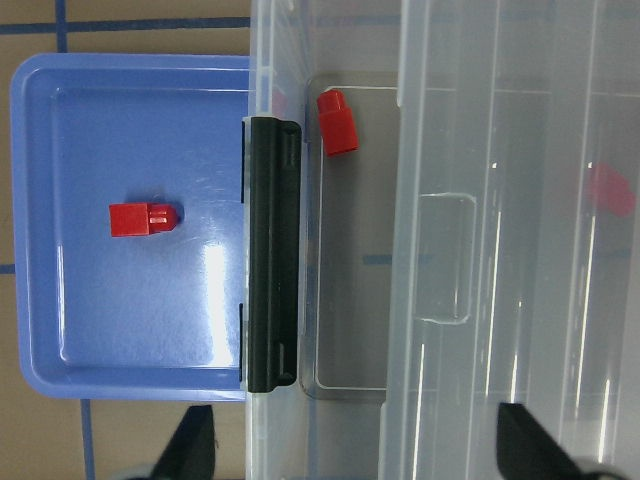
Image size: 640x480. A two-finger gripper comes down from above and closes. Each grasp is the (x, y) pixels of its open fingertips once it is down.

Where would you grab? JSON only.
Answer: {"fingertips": [[309, 131], [362, 118]]}

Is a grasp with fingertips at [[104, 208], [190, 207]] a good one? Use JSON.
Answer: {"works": true}

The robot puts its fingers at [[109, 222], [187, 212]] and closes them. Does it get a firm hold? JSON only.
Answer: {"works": true}

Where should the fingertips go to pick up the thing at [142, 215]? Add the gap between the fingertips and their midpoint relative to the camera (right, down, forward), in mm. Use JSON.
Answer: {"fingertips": [[146, 192], [150, 245]], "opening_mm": 53, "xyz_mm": [-177, -21, 465]}

